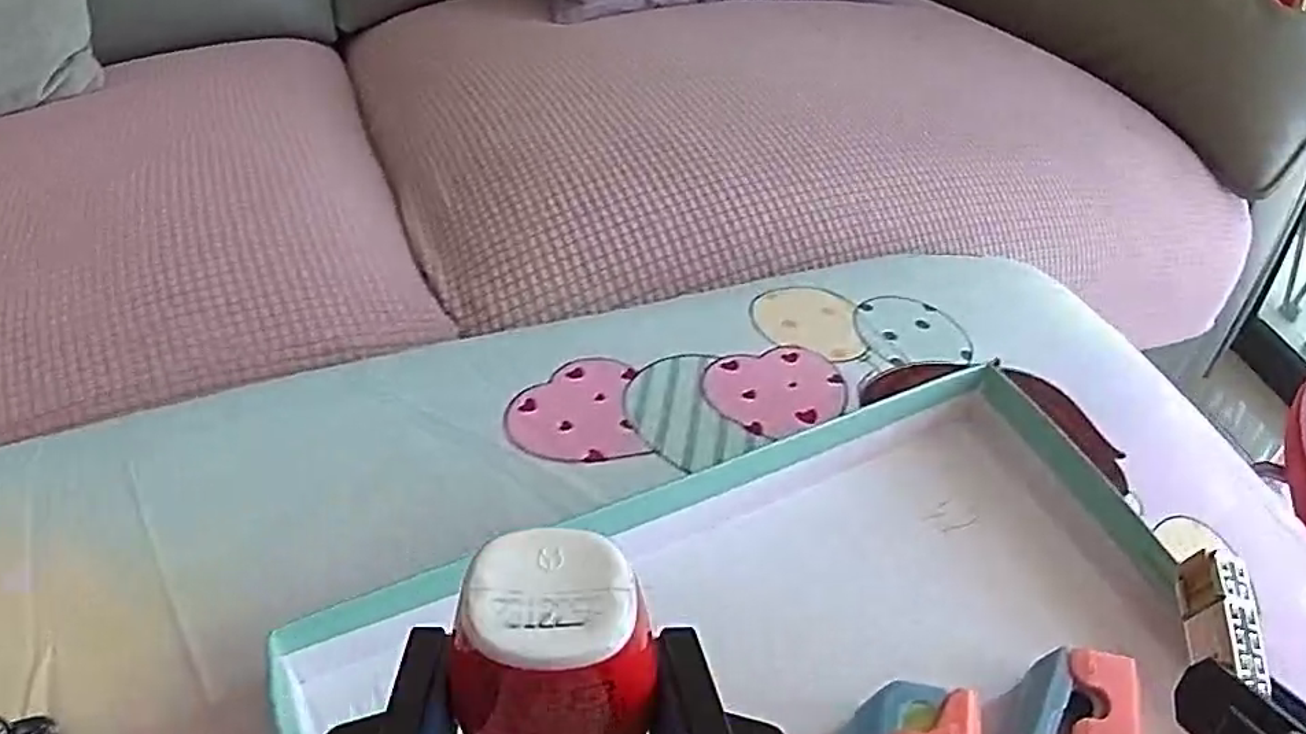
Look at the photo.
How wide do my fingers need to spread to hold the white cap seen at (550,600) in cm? 2.4
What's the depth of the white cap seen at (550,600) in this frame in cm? 11.0
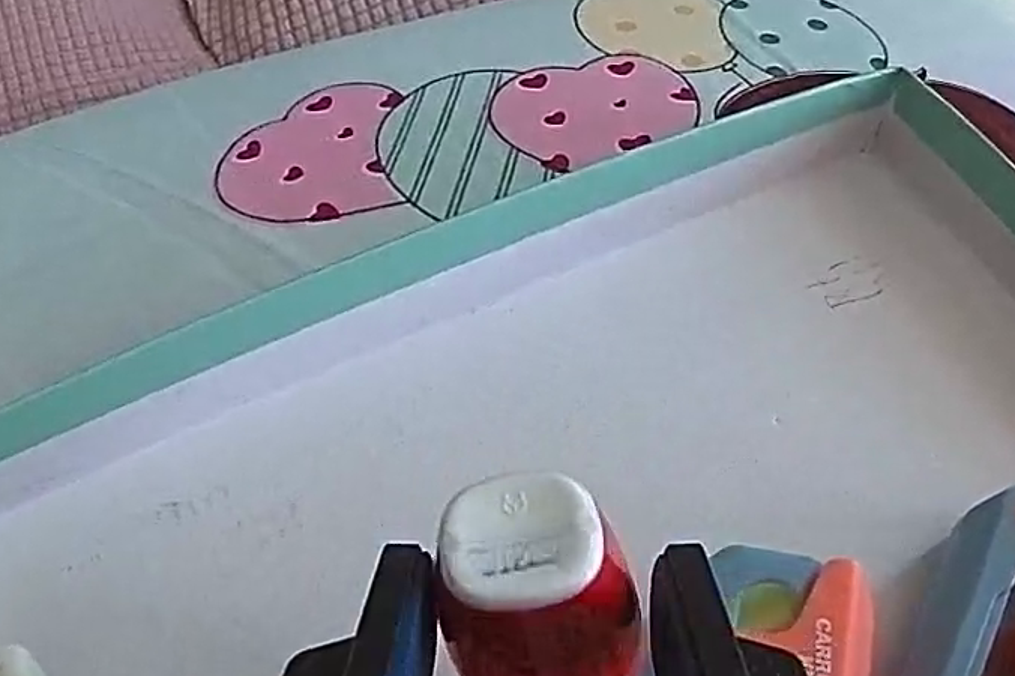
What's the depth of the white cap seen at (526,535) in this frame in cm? 11.2
